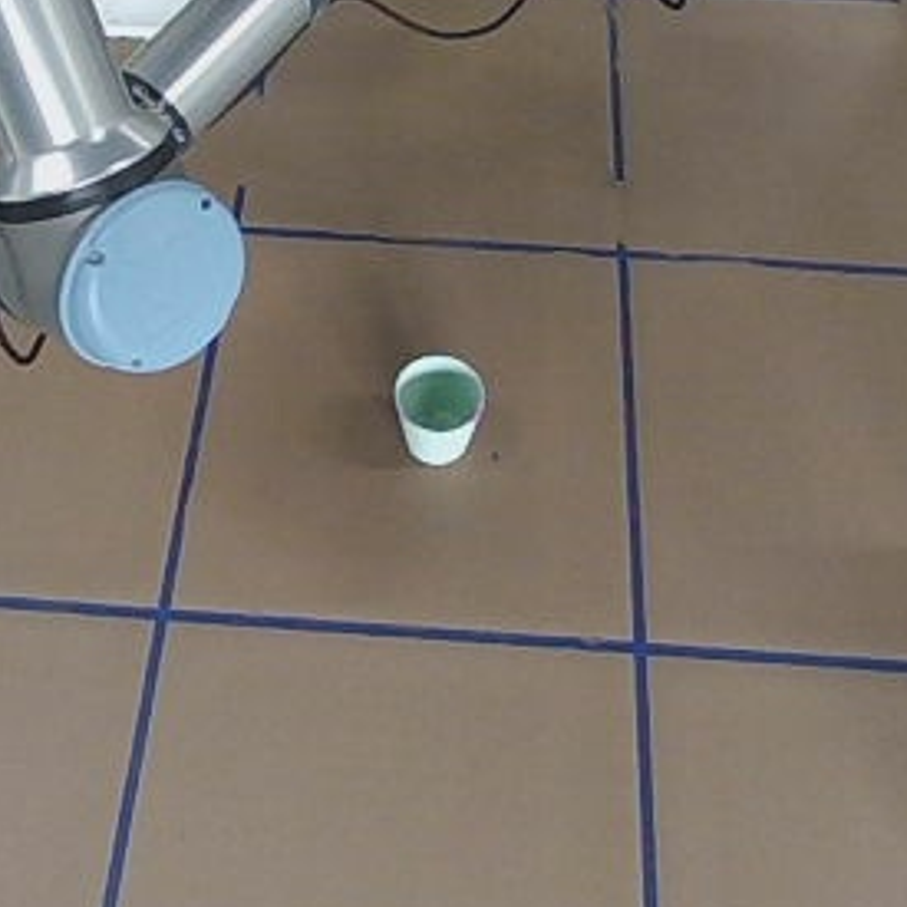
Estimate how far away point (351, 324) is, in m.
1.187
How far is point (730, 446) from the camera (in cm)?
111.4
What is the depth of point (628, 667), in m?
0.999
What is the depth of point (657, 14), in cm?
143.5
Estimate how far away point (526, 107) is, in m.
1.350
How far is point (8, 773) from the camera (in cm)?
95.1
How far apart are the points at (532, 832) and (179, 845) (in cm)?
26.8
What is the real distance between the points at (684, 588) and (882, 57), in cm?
70.7
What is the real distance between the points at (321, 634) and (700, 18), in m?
0.852
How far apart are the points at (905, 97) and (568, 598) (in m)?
0.715
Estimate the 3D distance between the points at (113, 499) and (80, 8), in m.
0.541
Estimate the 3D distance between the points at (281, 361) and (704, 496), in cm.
40.8
